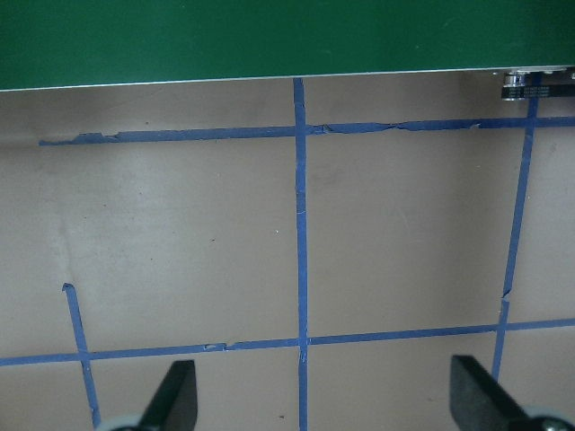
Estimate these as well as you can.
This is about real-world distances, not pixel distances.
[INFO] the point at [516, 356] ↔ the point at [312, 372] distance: 251 mm
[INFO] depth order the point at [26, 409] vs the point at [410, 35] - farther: the point at [26, 409]
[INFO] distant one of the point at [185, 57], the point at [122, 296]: the point at [122, 296]
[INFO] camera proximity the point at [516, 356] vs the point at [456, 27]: the point at [456, 27]
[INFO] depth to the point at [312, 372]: 488 mm
